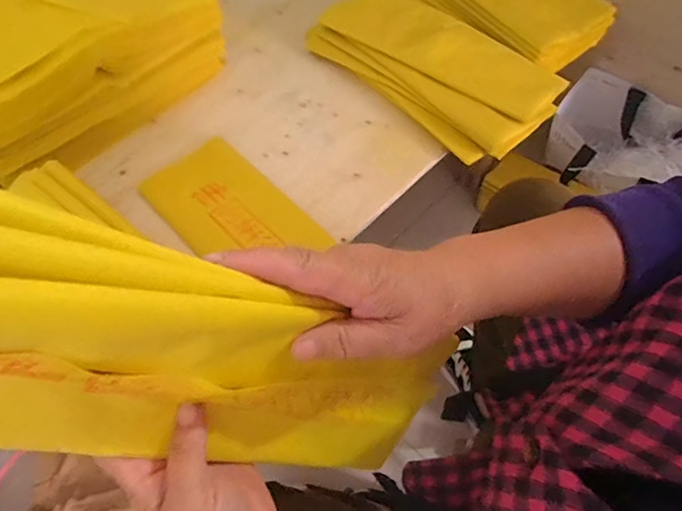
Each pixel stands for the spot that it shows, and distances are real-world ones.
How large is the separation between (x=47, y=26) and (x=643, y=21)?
0.899 m

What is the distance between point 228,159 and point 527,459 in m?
0.534

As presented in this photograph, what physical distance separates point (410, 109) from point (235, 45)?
33.9 centimetres

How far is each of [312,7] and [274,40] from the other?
0.353 feet

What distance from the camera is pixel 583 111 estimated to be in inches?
41.62

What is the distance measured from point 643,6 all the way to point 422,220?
528 mm

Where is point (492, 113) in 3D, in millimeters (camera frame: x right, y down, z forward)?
(195, -183, 626)

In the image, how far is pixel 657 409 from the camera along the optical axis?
0.755 feet

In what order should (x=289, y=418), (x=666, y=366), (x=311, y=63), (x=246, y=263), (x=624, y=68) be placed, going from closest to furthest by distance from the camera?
(x=246, y=263), (x=666, y=366), (x=289, y=418), (x=311, y=63), (x=624, y=68)

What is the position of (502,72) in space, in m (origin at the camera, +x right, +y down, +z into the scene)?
(0.218, -0.247, 0.658)

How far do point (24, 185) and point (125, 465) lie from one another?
411 millimetres

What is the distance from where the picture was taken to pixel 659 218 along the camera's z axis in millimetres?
305

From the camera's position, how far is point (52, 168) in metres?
0.561

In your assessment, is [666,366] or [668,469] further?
[666,366]

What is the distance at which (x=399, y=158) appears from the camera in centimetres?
64.8

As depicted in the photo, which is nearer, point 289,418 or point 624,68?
point 289,418

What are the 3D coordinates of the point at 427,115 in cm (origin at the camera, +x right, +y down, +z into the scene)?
(11.8, -19.1, 66.0)

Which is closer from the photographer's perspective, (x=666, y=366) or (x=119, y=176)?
(x=666, y=366)

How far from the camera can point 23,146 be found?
0.586 metres

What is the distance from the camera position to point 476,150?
24.63 inches

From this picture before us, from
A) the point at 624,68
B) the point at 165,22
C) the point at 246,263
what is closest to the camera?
the point at 246,263

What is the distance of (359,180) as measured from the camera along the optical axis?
24.83 inches

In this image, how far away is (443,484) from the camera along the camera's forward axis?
389mm
